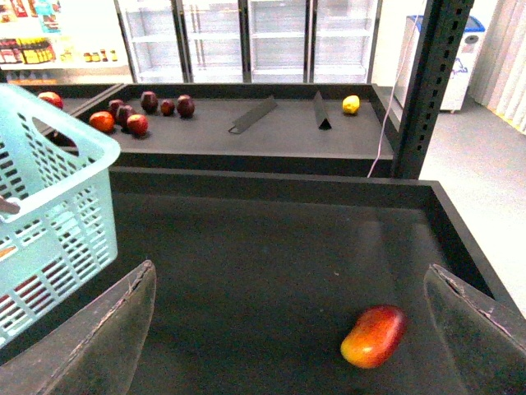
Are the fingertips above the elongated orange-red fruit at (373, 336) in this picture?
Yes.
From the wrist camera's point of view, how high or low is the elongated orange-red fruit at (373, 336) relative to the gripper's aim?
Looks like 321 mm down.
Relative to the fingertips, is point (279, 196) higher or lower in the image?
In the image, point (279, 196) appears higher than the fingertips.
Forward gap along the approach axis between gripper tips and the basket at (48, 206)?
The basket at (48, 206): 202 mm.
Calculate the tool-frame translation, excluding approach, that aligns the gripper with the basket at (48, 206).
You'd move 223 mm to the left and 97 mm down.
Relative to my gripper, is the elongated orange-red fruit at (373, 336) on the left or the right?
Right, no doubt.
